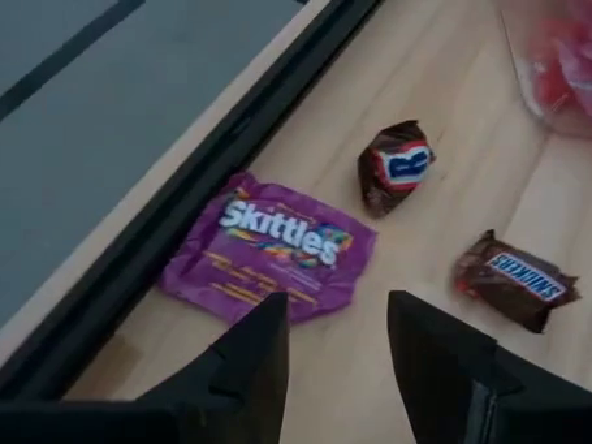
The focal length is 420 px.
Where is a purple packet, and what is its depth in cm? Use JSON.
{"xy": [269, 248], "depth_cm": 19.1}
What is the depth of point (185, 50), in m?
1.38
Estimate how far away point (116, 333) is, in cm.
18.2
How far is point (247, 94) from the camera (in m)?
0.22
